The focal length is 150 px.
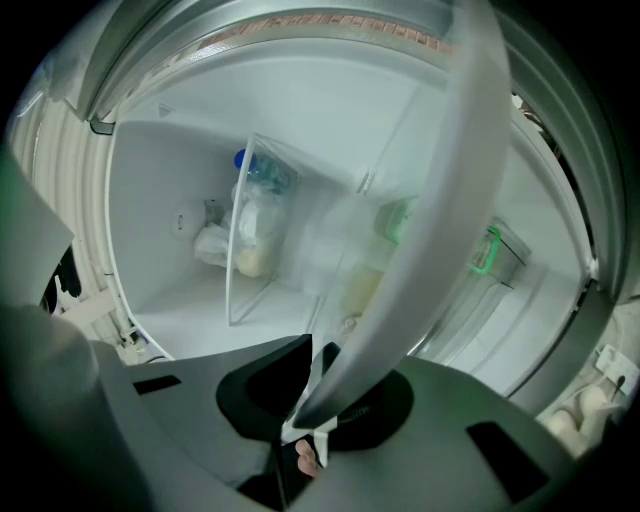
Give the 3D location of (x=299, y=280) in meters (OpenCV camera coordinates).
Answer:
(-0.078, 0.090, 0.567)

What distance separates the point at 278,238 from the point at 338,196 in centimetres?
23.5

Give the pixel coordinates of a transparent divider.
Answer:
[251, 230]

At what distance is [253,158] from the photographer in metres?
0.244

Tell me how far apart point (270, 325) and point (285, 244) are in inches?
11.06

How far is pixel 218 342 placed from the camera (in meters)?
0.273

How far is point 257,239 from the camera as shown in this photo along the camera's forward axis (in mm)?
348

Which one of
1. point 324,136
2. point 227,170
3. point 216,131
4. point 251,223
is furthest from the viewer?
point 227,170

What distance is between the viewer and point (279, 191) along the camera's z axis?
1.252ft

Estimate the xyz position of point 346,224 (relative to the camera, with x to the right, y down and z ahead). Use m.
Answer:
(0.086, -0.105, 0.478)

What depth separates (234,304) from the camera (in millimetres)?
391

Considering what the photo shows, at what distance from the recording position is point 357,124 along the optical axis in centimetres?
11.8

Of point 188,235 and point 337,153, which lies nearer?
point 337,153

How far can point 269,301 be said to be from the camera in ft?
1.503

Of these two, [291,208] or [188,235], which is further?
[291,208]

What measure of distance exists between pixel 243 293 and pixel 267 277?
12.2cm

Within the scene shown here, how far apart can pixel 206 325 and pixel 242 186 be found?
0.327m

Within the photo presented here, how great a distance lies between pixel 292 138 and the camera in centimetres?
18.6
